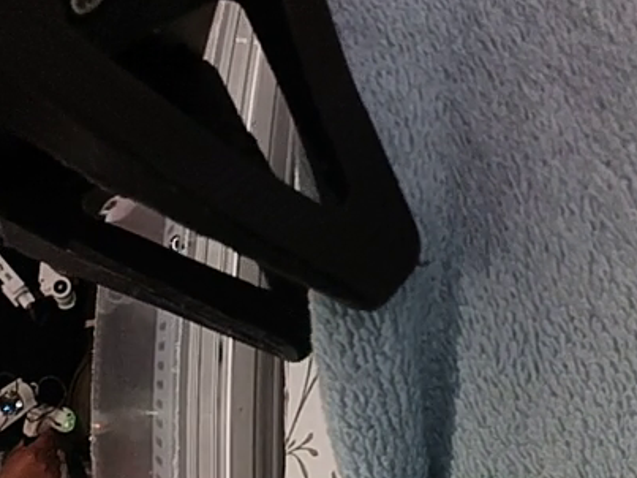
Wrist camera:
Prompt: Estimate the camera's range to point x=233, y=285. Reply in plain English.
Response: Estimated at 10.9 centimeters.

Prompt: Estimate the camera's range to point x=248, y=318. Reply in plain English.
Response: Looks like 10.6 centimeters.

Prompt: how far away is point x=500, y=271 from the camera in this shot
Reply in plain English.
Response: I'd say 7.8 centimeters.

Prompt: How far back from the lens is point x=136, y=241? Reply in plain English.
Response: I'd estimate 10.7 centimeters.

